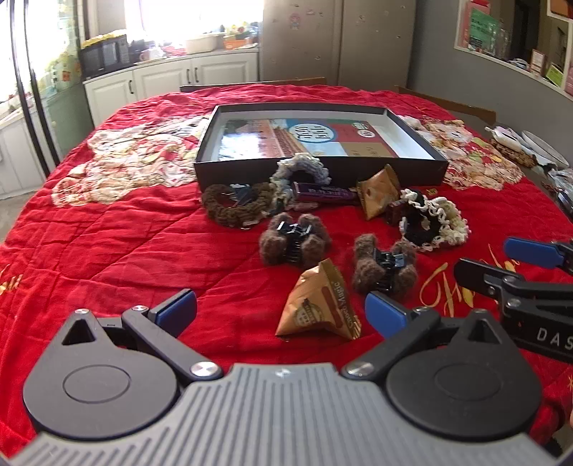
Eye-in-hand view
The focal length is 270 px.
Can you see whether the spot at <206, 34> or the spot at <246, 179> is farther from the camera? the spot at <206, 34>
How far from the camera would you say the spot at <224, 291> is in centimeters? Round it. about 20 cm
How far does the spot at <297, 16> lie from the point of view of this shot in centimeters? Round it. about 111 cm
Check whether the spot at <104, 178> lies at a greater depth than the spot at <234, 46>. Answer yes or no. no
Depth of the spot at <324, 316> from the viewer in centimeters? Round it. about 16 cm
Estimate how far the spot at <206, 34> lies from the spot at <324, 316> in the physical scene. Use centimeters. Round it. about 201 cm
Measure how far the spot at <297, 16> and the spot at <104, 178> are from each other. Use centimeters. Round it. about 137 cm
